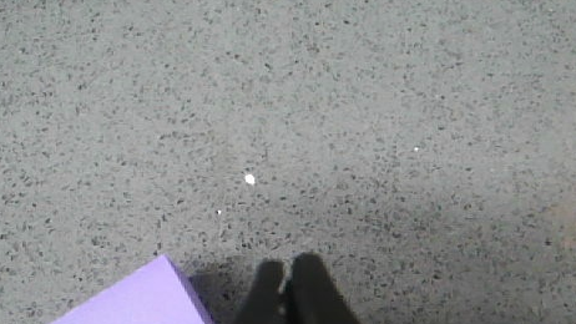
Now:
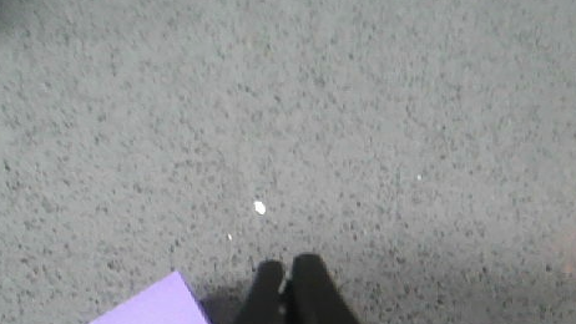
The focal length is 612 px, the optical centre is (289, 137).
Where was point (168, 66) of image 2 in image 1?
[153, 31]
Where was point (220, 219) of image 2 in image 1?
[208, 194]
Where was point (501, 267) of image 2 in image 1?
[500, 241]
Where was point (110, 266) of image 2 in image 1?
[94, 242]
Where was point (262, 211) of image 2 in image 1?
[253, 184]
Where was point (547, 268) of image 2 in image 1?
[547, 242]
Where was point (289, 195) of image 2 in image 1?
[281, 168]
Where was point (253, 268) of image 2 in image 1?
[244, 244]
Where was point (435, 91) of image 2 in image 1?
[434, 59]
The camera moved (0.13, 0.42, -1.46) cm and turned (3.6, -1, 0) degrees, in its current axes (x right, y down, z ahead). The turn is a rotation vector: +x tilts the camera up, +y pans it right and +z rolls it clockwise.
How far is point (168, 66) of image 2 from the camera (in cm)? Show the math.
In image 1: (153, 31)
Lens distortion: small
With the camera's turn undone = (153, 31) rotated by (-3.6, 1, 0) degrees = (165, 71)
Disparity in y = 71 - 66 = 5 px, too small to triangulate
Depth ≈ 34.8 cm
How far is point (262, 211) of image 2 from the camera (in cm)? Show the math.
In image 1: (253, 184)
Lens distortion: small
With the camera's turn undone = (253, 184) rotated by (-3.6, 1, 0) degrees = (264, 223)
Disparity in y = 223 - 211 = 12 px
Pixels from centre = 223 - 137 = 86 px
Depth = (focal length × move down - pixels from centre × move ahead) / disparity = (612 × 0.42 - 86 × (-1.46)) / 12 = (257.04 - (-125.56)) / 12 = 382.6 / 12 = 31.9 cm
